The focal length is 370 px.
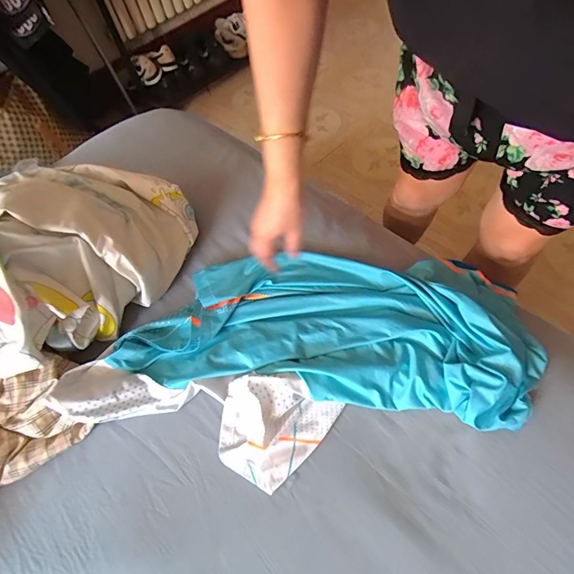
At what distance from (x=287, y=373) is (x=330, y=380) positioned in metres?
0.062

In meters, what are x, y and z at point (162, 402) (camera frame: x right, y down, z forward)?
(-0.188, 0.175, 0.561)

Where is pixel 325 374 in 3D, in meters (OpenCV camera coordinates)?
(0.054, 0.126, 0.529)

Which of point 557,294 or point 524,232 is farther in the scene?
point 557,294

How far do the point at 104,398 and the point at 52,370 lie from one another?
0.090 m

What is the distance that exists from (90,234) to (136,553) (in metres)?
0.433

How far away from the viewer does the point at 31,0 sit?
1203mm

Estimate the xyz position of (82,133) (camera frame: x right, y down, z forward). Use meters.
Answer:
(-0.853, -0.643, 1.545)

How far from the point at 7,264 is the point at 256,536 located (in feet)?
1.571

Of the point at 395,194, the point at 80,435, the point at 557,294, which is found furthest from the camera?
the point at 557,294

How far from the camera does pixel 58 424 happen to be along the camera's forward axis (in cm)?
54.5

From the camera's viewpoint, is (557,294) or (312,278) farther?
(557,294)

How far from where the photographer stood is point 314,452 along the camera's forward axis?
51.6 cm

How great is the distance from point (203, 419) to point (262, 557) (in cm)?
19.2

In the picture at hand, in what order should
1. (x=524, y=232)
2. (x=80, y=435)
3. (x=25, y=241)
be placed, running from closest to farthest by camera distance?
(x=25, y=241), (x=80, y=435), (x=524, y=232)

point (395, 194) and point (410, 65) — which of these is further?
point (395, 194)

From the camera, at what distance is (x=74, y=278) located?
0.557 meters

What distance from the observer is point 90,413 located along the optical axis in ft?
1.769

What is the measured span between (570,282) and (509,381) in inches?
37.23

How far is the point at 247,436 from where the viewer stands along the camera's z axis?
52.1 centimetres

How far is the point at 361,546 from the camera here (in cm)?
47.0

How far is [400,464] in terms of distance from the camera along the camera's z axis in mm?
508

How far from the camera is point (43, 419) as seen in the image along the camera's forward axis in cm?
54.0
